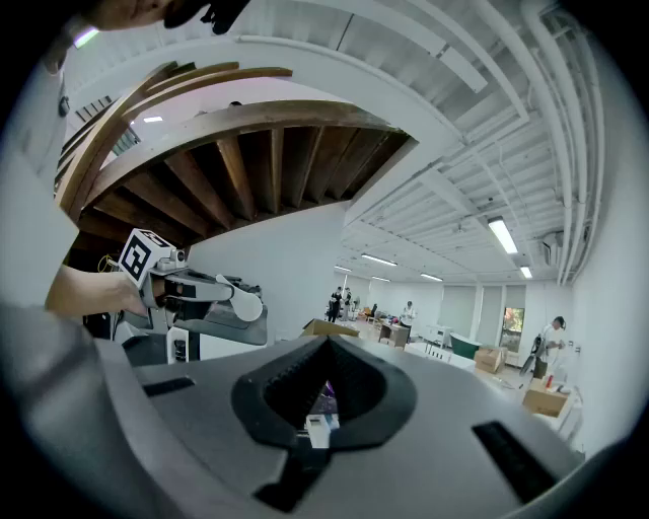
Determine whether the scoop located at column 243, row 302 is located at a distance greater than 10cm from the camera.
yes

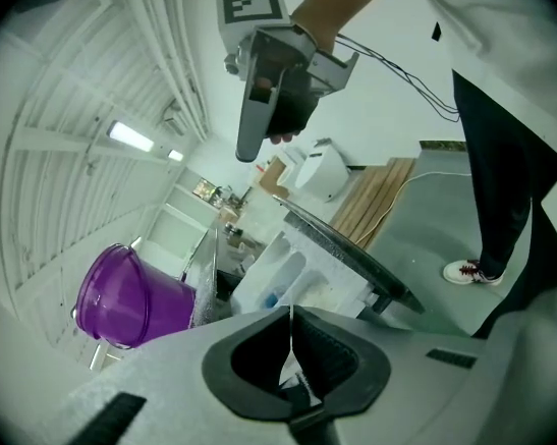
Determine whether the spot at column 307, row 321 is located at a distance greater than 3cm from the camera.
yes

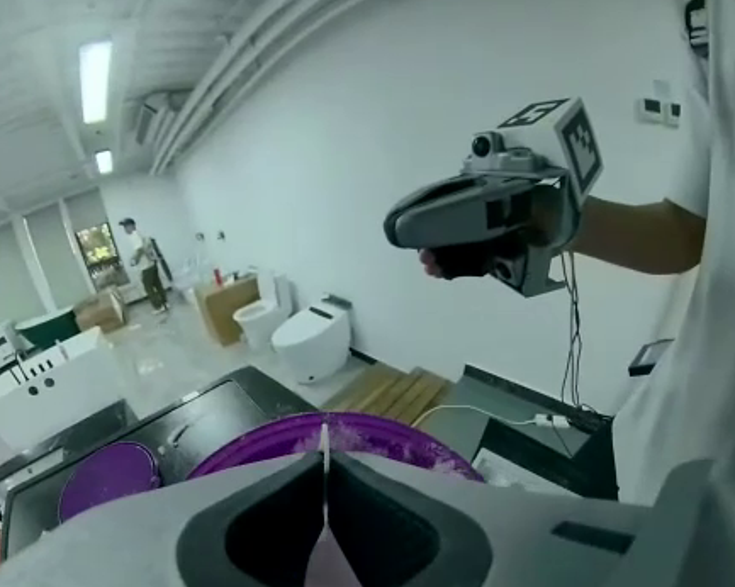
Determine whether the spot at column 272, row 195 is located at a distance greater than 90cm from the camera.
yes

